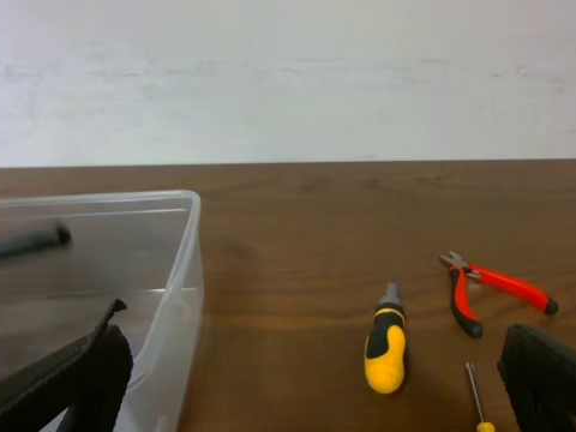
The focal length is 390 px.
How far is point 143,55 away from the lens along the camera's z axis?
1.757ft

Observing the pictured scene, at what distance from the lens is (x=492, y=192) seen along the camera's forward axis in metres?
0.506

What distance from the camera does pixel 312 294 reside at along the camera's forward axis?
358mm

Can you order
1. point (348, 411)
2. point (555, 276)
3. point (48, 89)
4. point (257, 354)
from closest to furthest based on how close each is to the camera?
1. point (348, 411)
2. point (257, 354)
3. point (555, 276)
4. point (48, 89)

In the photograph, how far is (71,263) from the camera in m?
0.340

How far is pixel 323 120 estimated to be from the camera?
575mm

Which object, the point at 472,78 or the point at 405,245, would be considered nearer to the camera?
the point at 405,245

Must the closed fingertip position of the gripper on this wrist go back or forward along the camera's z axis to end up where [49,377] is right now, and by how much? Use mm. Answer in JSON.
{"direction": "back", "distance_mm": 24}

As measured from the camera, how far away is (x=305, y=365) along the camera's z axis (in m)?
0.292

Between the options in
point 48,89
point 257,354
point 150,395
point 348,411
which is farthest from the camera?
point 48,89

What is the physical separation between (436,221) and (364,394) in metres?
0.250

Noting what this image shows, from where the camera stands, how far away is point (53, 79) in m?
0.559

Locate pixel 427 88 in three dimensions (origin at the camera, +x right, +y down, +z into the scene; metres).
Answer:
(0.201, -0.183, 0.544)

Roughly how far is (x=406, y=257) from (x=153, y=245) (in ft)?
0.803

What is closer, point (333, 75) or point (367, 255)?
point (367, 255)

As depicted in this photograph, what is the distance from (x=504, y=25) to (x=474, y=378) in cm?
45.9

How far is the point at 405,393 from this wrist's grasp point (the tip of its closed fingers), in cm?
20.8

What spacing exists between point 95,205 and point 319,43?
0.361m

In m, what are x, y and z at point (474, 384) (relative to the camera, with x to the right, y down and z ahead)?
(0.131, 0.118, 0.264)

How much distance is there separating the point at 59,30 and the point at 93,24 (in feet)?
0.152

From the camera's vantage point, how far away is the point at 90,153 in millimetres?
618

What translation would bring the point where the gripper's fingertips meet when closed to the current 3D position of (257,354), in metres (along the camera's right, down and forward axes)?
(-0.029, 0.073, 0.209)

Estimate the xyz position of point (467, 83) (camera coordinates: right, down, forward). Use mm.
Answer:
(256, -189, 537)

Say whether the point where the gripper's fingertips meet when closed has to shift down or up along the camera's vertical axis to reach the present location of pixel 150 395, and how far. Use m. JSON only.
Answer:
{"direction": "down", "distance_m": 0.064}

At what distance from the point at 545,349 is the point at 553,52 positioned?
59.2 cm

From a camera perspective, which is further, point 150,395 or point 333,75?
point 333,75

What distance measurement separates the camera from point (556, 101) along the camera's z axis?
544 mm
